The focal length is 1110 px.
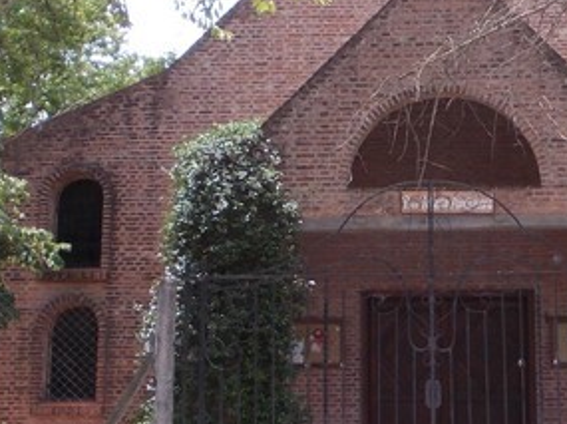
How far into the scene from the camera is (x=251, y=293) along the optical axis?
13.3 meters

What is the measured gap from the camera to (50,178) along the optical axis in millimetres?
17142

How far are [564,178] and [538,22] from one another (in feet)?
17.2

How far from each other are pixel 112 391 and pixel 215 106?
452cm

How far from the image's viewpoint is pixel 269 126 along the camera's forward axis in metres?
14.2

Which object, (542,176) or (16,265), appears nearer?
(542,176)

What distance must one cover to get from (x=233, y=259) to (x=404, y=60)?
10.7 feet

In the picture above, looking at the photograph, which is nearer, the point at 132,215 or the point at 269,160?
the point at 269,160

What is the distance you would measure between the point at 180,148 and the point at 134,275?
3.00 meters

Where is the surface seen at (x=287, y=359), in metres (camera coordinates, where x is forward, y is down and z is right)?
(12.79, 1.67, 0.06)

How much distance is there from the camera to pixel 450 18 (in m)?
13.9

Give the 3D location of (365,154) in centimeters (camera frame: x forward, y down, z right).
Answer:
(1647, -86, 122)

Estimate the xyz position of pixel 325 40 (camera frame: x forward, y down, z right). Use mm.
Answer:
(17827, -2742, 677)

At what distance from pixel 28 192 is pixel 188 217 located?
3.94m

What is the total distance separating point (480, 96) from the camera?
541 inches

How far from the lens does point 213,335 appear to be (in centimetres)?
1278

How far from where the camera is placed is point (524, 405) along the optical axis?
44.5 feet

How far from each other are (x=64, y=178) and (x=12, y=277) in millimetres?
1660

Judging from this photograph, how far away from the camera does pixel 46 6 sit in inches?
422

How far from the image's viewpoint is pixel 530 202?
13.7 m

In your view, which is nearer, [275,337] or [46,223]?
[275,337]
